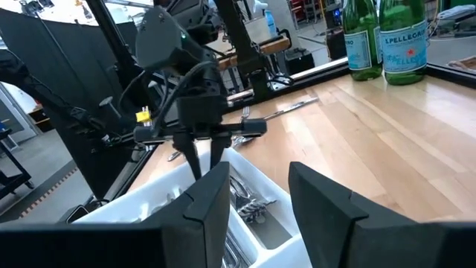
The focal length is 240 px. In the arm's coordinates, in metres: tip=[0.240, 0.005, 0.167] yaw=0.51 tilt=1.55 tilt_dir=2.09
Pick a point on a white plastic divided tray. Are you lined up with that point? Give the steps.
White plastic divided tray: pixel (131, 208)
Spot straight below the gripper: below the picture
Error right in the picture ≈ -0.260 m
Error up in the picture ≈ 0.250 m
Picture right, in the arm's axes = (cos(yaw), sin(yaw)) = (cos(0.51), sin(0.51)) = (0.873, 0.488)
Picture up, in the arm's axes = (-sin(yaw), cos(yaw)) = (-0.488, 0.873)
Move = error right * picture right + error up * picture up = -0.260 * (0.873, 0.488) + 0.250 * (-0.488, 0.873) = (-0.349, 0.091) m
Target = tip + move = (0.240, 0.005) + (-0.349, 0.091) = (-0.109, 0.096) m
Distance to move = sqrt((-0.349)^2 + 0.091^2) = 0.361 m
Lined up (within 0.02 m)? 0.361 >= 0.02, so no
